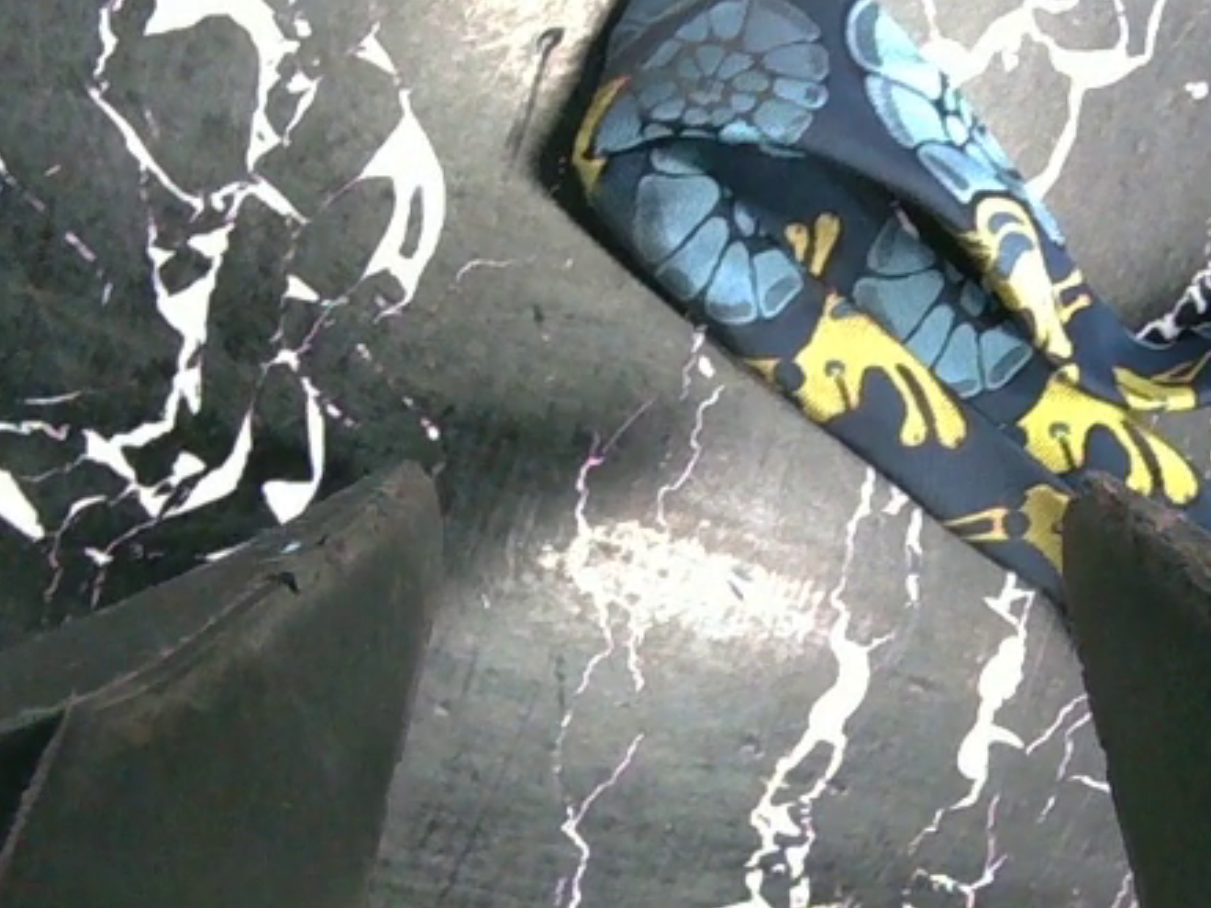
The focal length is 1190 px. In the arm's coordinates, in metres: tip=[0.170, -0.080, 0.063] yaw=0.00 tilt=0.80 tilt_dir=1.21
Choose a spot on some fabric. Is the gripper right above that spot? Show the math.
Fabric: at (807, 193)
Going straight down, the gripper lands at: (643, 422)
Error right in the picture ≈ 0.025 m
Error up in the picture ≈ 0.038 m
Picture right, in the arm's axes = (cos(yaw), sin(yaw)) = (cos(0.00), sin(0.00)) = (1.000, 0.000)
Picture up, in the arm's axes = (-sin(yaw), cos(yaw)) = (0.000, 1.000)
Move = error right * picture right + error up * picture up = 0.025 * (1.000, 0.000) + 0.038 * (0.000, 1.000) = (0.025, 0.038) m
Goal = tip + move = (0.170, -0.080) + (0.025, 0.038) = (0.195, -0.042) m
Distance to move = sqrt(0.025^2 + 0.038^2) = 0.045 m
Lined up (within 0.02 m)? 0.045 >= 0.02, so no
